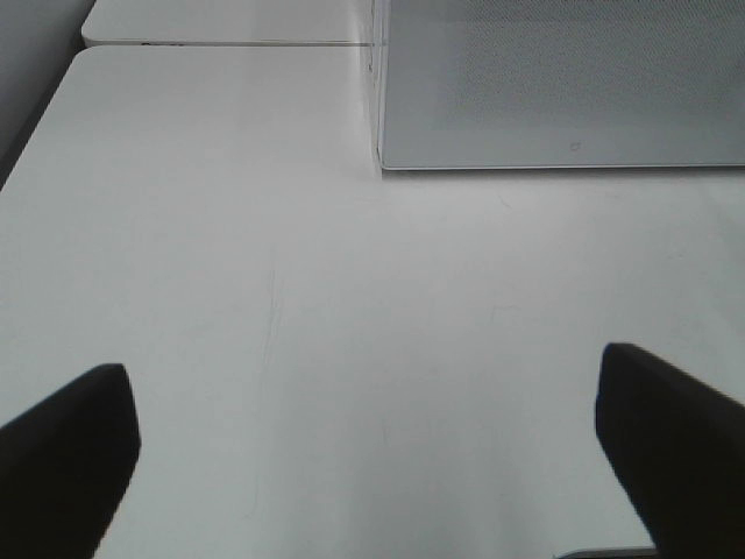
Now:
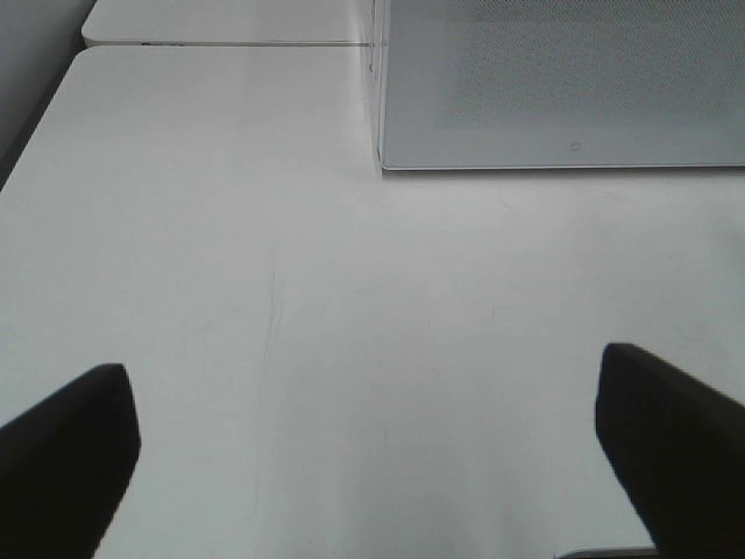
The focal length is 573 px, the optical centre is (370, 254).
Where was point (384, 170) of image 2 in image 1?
[384, 170]
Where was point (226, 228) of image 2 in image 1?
[225, 228]
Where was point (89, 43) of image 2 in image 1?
[88, 43]
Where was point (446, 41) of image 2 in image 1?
[445, 41]
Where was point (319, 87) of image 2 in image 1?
[319, 87]
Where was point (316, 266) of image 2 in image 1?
[315, 266]
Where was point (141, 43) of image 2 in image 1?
[140, 43]
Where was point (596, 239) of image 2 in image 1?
[596, 239]
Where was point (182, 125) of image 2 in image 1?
[181, 125]
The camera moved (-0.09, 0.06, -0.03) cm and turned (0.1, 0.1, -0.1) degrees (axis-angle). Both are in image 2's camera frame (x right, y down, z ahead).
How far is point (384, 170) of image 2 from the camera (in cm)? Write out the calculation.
In image 1: (384, 170)
Lens distortion: small
Corrected for the turn = (384, 170) rotated by (-0.1, -0.1, 0.1) degrees = (383, 171)
Shift in x = 383 - 384 = -1 px, too small to triangulate
Depth ≈ 55.3 cm
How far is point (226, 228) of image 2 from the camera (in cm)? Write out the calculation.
In image 1: (225, 228)
Lens distortion: small
Corrected for the turn = (225, 228) rotated by (-0.1, -0.1, 0.1) degrees = (224, 229)
Shift in x = 224 - 226 = -2 px, too small to triangulate
Depth ≈ 50.3 cm
